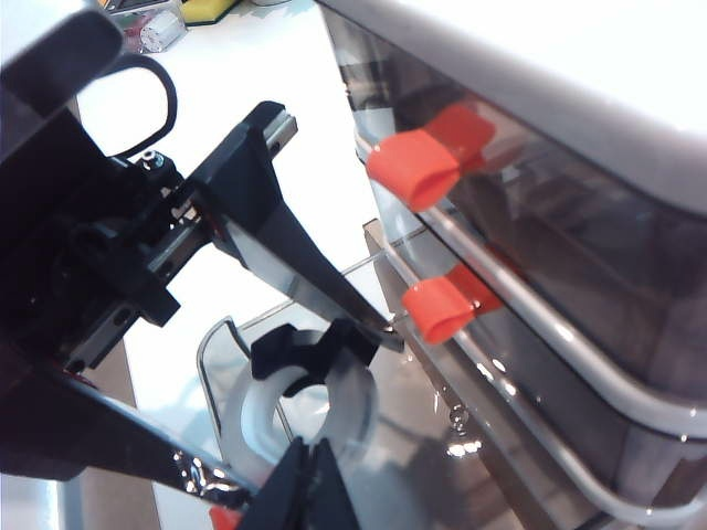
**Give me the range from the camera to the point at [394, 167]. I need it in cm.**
9.8cm, roughly.

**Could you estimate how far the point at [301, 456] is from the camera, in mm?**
The camera is 92mm from the point at [301, 456].

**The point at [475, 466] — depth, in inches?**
Estimated at 10.6in.

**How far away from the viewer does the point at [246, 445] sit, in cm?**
The point at [246, 445] sits about 14.9cm away.

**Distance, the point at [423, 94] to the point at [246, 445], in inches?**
Roughly 4.3in in a straight line.

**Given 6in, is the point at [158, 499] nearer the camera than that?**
No.

